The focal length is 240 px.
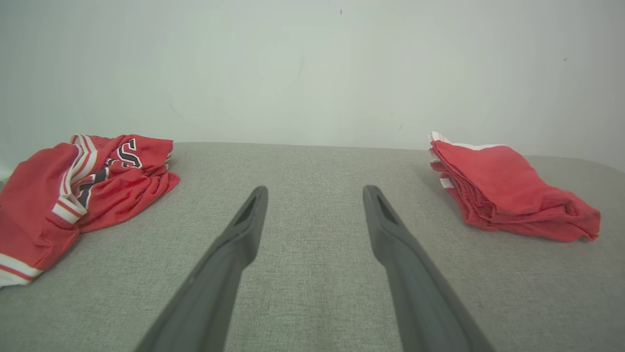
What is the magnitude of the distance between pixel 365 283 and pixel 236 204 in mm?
173

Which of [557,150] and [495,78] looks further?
[557,150]

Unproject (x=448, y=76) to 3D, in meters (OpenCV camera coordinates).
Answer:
(0.333, -0.267, 0.565)

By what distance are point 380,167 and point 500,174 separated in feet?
0.513

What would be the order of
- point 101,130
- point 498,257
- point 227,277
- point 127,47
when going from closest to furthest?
point 227,277
point 498,257
point 127,47
point 101,130

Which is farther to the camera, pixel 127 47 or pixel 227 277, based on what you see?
pixel 127 47

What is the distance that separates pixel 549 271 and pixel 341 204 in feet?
0.724

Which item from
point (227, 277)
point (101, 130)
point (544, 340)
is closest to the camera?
point (227, 277)

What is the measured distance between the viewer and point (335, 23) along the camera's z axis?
51.1 cm

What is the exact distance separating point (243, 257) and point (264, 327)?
0.412 feet

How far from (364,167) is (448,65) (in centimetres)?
39.7

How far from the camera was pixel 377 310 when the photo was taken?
0.615ft

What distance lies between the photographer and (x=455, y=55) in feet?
1.776

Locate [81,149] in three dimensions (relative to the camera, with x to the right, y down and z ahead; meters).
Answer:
(-0.310, -0.048, 0.299)

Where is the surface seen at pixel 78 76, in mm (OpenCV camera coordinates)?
(-580, -270, 545)

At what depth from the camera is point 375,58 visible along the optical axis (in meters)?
0.546

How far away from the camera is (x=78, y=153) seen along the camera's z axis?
0.290 m

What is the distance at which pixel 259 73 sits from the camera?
556 millimetres

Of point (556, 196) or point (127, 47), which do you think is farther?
point (127, 47)

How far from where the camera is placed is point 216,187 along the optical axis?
1.034ft

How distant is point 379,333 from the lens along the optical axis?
17.5cm

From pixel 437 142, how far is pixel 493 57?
1.385 feet

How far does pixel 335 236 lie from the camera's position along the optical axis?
246mm
